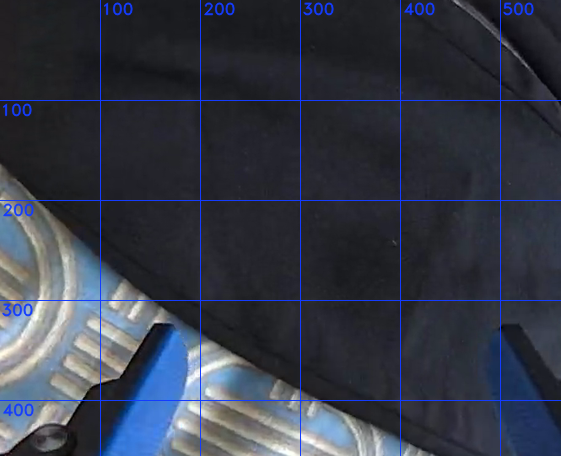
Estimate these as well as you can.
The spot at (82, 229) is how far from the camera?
Roughly 13.3 cm.
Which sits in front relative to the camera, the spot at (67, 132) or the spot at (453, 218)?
The spot at (67, 132).
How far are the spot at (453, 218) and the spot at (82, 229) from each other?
Roughly 12.4 cm.
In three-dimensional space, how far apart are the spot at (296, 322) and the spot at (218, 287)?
Roughly 2.6 cm.
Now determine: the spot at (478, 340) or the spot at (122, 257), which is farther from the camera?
The spot at (478, 340).
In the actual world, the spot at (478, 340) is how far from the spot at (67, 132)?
Roughly 15.6 cm.
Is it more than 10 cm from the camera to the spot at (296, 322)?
Yes.
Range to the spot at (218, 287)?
Roughly 14.5 cm.
